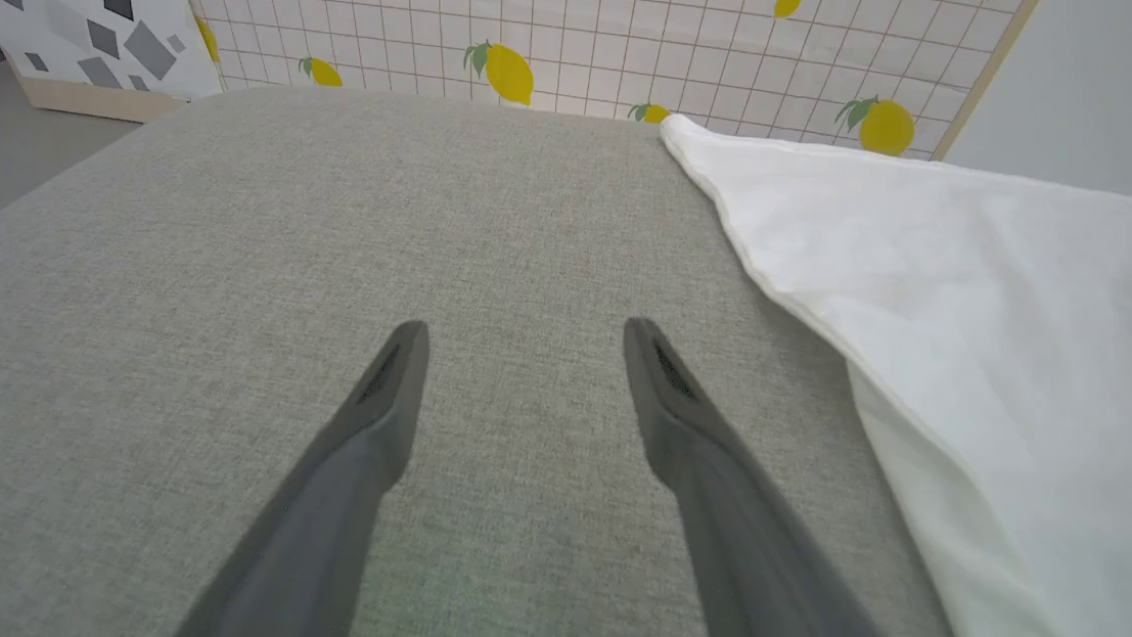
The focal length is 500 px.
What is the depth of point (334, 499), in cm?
7.3
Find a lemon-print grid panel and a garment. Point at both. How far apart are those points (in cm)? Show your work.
Lemon-print grid panel: at (573, 20), depth ≈ 75.3 cm
Garment: at (982, 308), depth ≈ 19.7 cm
Gap in the image plane ≈ 43.7 cm
Depth gap = 75.3 - 19.7 = 55.6 cm
Total distance = sqrt(gap in the image plane^2 + depth gap^2) = sqrt(43.7^2 + 55.6^2) = 70.7 cm
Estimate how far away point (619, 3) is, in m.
0.724
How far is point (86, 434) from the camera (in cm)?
15.4
